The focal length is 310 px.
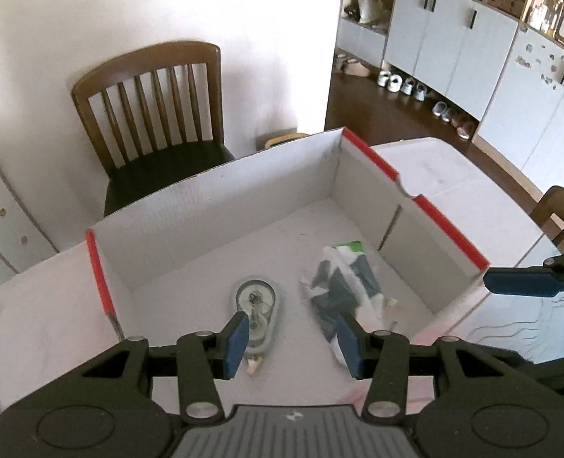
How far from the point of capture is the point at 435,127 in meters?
1.949

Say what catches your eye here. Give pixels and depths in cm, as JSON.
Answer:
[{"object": "white table", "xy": [454, 167], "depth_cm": 45.7}]

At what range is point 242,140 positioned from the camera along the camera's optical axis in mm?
1200

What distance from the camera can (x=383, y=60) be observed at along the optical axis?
219.9 cm

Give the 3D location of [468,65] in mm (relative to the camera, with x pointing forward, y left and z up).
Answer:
(1561, -1208, 1096)

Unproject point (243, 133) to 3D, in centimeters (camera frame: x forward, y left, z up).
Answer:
(117.4, 15.4, 37.6)

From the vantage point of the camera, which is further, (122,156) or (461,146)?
(461,146)

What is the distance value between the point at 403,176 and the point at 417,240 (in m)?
0.182

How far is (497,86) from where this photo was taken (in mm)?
1444

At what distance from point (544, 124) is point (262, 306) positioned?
1962 millimetres

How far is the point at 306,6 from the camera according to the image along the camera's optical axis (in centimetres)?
86.4

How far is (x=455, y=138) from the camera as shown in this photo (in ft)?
6.107

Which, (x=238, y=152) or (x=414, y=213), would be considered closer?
(x=414, y=213)

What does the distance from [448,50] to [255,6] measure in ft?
5.132

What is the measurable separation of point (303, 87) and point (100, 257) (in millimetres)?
1122

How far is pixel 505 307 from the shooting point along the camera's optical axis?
303mm

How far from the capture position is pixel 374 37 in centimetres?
213.8

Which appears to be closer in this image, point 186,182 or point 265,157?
point 186,182
